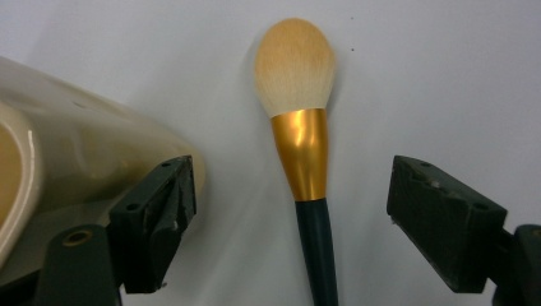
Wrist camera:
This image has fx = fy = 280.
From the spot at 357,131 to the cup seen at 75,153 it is 5 inches.
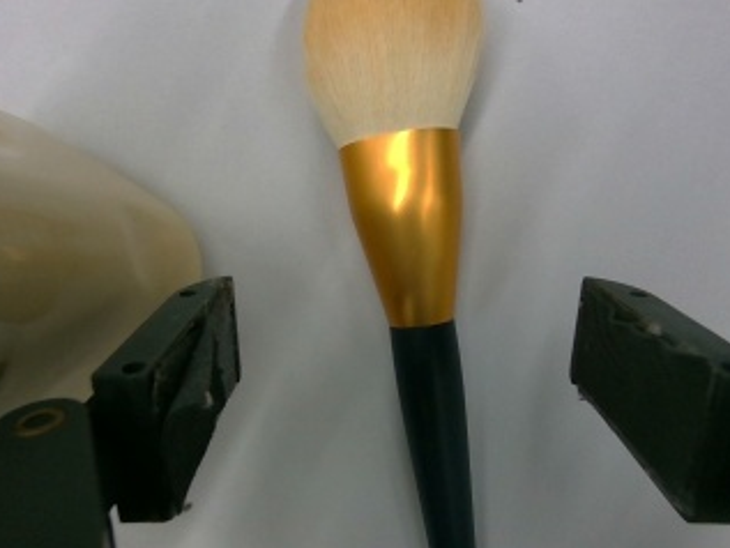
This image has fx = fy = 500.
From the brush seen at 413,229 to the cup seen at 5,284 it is 3 inches.
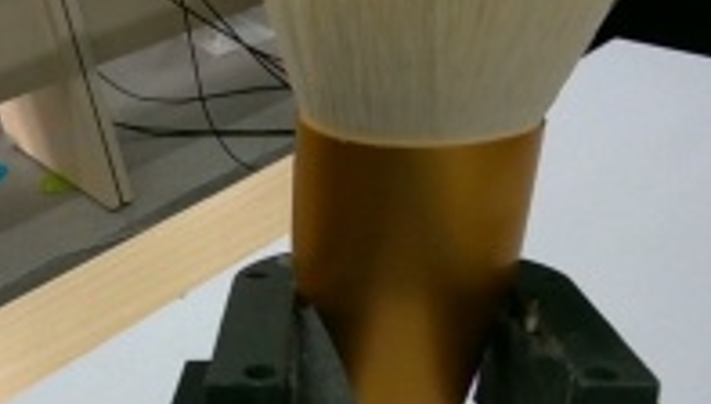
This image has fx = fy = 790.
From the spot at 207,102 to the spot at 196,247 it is 71 inches.
